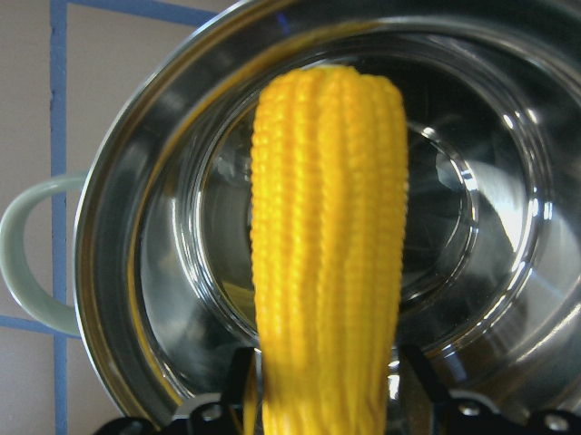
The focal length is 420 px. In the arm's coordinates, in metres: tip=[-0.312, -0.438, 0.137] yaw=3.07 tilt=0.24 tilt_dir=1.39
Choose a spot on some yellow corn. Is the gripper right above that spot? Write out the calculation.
Yellow corn: at (329, 151)
Going straight down, the gripper lands at: (325, 369)
Gap right in the image: about 0.000 m
Gap up in the image: about 0.084 m
Image right, in the arm's axes = (cos(yaw), sin(yaw)) = (cos(3.07), sin(3.07)) = (-0.997, 0.072)
Image up, in the arm's axes = (-sin(yaw), cos(yaw)) = (-0.072, -0.997)
Move = gap right * image right + gap up * image up = 0.000 * (-0.997, 0.072) + 0.084 * (-0.072, -0.997) = (-0.006, -0.084) m
Target = tip + move = (-0.312, -0.438) + (-0.006, -0.084) = (-0.318, -0.522) m
Distance to move = sqrt((-0.006)^2 + (-0.084)^2) = 0.084 m
Lined up (within 0.02 m)? 0.084 >= 0.02, so no
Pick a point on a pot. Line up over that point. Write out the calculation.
Pot: at (487, 72)
Going straight down, the gripper lands at: (325, 369)
Gap right in the image: about 0.077 m
Gap up in the image: about 0.107 m
Image right, in the arm's axes = (cos(yaw), sin(yaw)) = (cos(3.07), sin(3.07)) = (-0.997, 0.072)
Image up, in the arm's axes = (-sin(yaw), cos(yaw)) = (-0.072, -0.997)
Move = gap right * image right + gap up * image up = 0.077 * (-0.997, 0.072) + 0.107 * (-0.072, -0.997) = (-0.084, -0.101) m
Target = tip + move = (-0.312, -0.438) + (-0.084, -0.101) = (-0.396, -0.539) m
Distance to move = sqrt((-0.084)^2 + (-0.101)^2) = 0.131 m
Lined up before the move (within 0.02 m)? 0.131 >= 0.02, so no
